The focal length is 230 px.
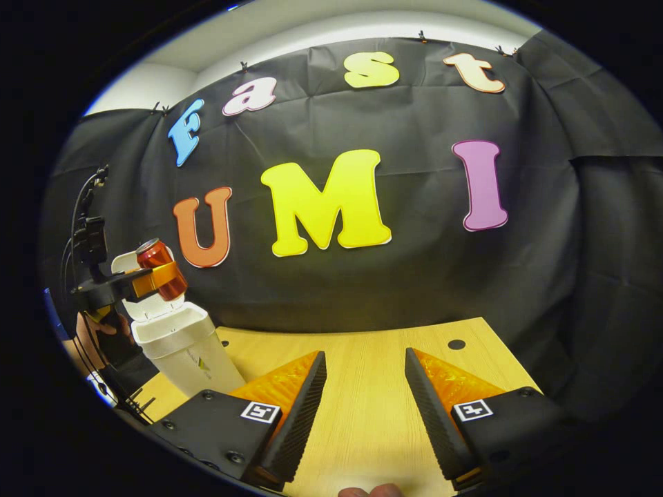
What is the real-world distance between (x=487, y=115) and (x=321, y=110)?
54.4 centimetres

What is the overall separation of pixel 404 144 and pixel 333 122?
0.230 meters

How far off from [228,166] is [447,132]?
705 mm

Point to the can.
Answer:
[154, 254]

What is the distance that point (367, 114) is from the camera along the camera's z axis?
55.3 cm

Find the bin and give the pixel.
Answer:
(181, 348)

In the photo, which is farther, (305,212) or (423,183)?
(305,212)

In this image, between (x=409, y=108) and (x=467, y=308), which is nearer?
(x=409, y=108)

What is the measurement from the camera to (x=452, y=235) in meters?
0.562

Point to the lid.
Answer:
(128, 262)

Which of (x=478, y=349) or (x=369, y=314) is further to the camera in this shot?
(x=369, y=314)

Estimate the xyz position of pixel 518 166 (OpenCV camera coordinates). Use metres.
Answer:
(0.569, -0.309, 0.461)

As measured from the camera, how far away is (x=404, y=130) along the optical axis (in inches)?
21.11

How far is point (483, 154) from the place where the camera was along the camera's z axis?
484 millimetres

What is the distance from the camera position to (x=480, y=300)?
60.1 centimetres

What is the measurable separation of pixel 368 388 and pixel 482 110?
1.009m

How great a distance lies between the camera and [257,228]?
0.677 metres

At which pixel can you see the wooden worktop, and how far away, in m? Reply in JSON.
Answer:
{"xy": [366, 387], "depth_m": 0.449}

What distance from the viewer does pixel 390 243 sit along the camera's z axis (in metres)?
0.603

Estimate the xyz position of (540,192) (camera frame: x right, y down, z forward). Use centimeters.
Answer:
(66.5, -22.1, 45.4)

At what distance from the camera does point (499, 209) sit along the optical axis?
506mm
